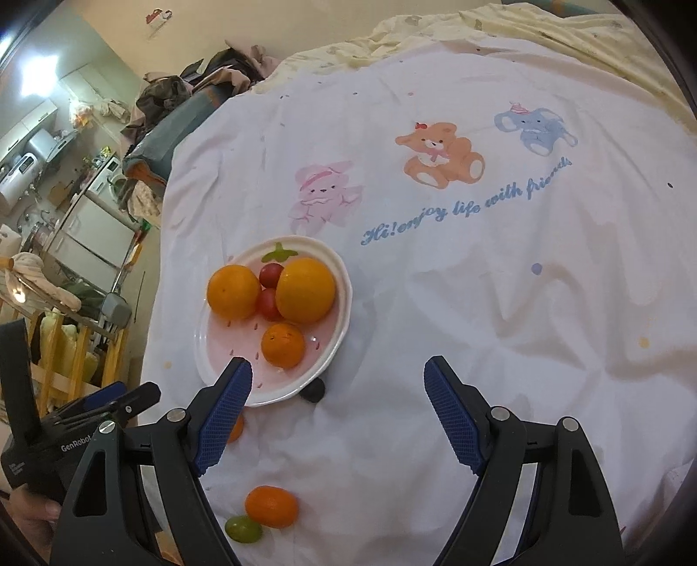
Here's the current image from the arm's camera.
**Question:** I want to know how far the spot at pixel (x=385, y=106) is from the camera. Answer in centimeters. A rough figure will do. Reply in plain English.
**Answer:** Seen from the camera, the spot at pixel (x=385, y=106) lies at a depth of 39 cm.

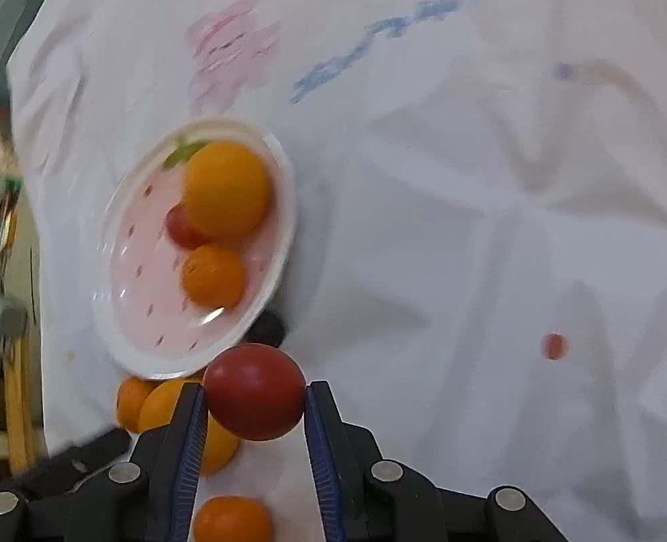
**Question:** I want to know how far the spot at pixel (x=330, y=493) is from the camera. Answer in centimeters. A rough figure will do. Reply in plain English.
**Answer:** Seen from the camera, the spot at pixel (x=330, y=493) lies at a depth of 8 cm.

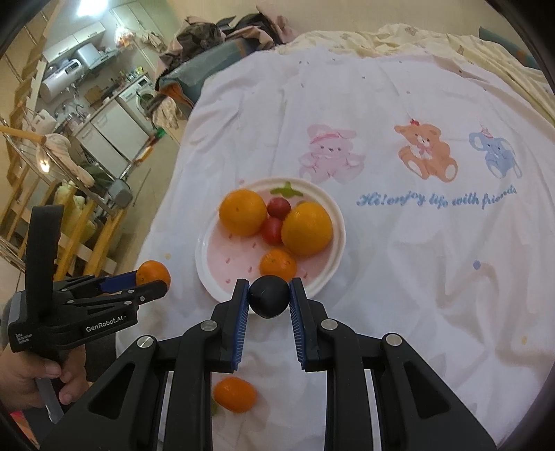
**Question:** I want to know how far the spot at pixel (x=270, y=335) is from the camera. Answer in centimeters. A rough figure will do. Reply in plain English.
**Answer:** Seen from the camera, the spot at pixel (x=270, y=335) lies at a depth of 22 cm.

